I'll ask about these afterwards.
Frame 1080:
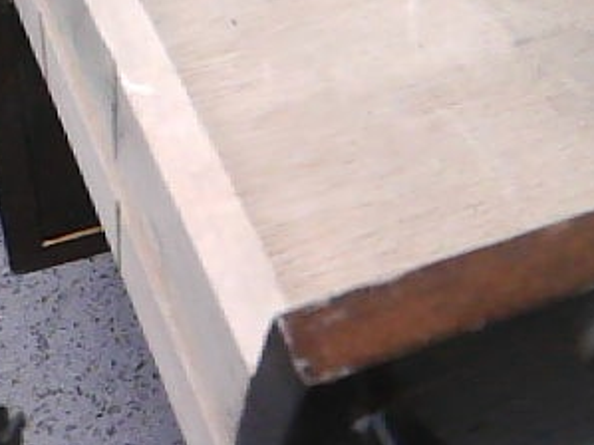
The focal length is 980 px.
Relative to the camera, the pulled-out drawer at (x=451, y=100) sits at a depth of twenty-four centimetres.
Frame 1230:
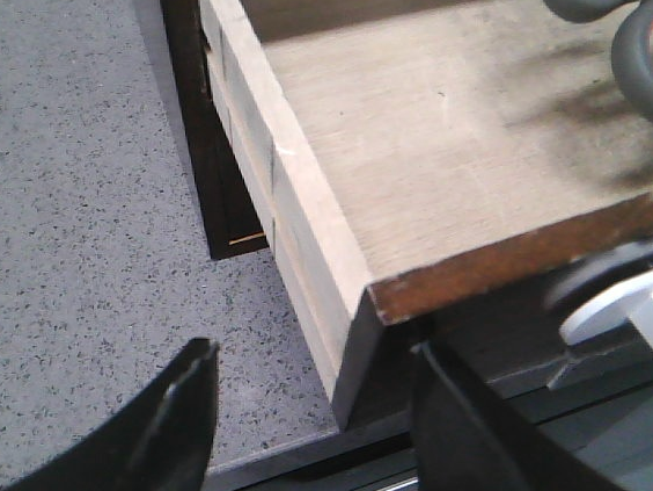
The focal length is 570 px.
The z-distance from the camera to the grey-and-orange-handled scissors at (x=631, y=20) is nineteen centimetres.
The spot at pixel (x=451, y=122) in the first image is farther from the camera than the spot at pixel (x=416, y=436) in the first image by thirteen centimetres.
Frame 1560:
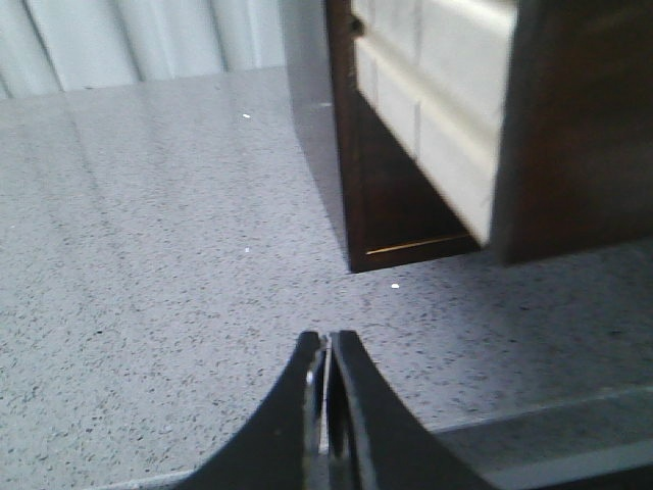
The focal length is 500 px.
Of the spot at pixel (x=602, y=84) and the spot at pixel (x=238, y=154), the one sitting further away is the spot at pixel (x=238, y=154).
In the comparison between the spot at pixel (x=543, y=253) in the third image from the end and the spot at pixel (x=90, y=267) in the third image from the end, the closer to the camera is the spot at pixel (x=543, y=253) in the third image from the end.
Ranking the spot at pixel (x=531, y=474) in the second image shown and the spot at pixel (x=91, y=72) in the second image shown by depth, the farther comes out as the spot at pixel (x=91, y=72) in the second image shown.
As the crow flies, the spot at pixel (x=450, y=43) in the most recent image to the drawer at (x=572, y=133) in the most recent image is four centimetres.
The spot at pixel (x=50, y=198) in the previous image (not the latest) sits thirty-six centimetres from the camera.
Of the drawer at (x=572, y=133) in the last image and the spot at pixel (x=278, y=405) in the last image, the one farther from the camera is the drawer at (x=572, y=133) in the last image.
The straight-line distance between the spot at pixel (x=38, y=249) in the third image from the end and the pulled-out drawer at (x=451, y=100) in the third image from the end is fifteen centimetres.
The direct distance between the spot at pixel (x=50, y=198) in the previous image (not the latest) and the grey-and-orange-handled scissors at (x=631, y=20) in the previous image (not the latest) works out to thirty-two centimetres.
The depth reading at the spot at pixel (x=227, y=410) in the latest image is twenty-four centimetres.
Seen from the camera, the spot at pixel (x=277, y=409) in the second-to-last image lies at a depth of twenty-nine centimetres.
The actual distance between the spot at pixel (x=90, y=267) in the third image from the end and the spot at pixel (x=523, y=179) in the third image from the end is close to sixteen centimetres.
